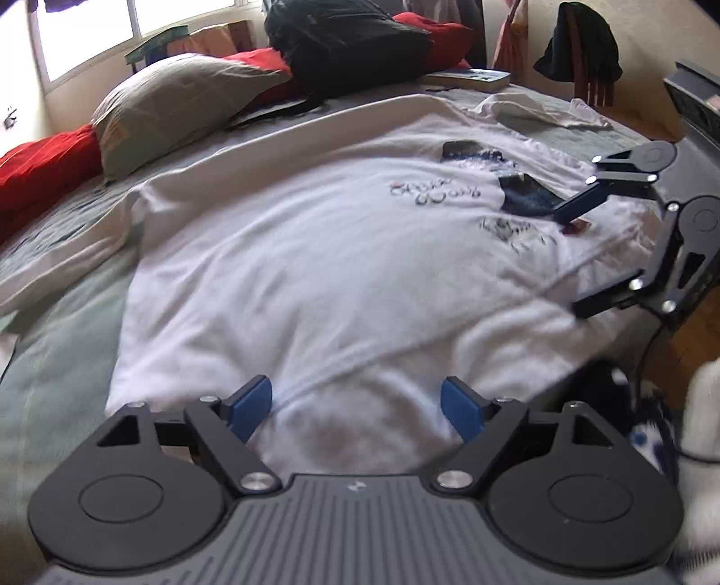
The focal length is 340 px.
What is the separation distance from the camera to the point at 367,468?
131 millimetres

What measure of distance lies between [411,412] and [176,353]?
5.33 inches

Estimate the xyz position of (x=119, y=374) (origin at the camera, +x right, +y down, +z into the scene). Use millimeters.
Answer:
(-144, 43, 163)

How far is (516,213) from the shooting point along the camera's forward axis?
0.242 metres

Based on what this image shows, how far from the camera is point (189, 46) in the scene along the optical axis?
1.221m

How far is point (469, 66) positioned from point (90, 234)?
132.3cm

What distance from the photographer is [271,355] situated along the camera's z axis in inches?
6.72

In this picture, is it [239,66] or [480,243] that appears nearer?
[480,243]

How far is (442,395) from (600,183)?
0.194 m

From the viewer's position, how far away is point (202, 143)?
0.553 meters

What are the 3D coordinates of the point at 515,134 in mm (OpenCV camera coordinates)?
(207, -221, 364)

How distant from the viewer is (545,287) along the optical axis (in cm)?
19.1

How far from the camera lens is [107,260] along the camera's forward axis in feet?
0.898

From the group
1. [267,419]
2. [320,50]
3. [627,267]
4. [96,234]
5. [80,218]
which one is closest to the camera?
[267,419]

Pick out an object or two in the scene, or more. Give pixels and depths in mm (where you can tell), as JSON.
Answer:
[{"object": "pale green cover", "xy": [49, 341]}, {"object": "blue printed graphic", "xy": [528, 195], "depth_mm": 260}]

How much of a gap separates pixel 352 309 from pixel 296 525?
14.3cm

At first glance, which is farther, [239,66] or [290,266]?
[239,66]

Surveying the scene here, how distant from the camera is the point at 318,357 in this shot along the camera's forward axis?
0.551ft
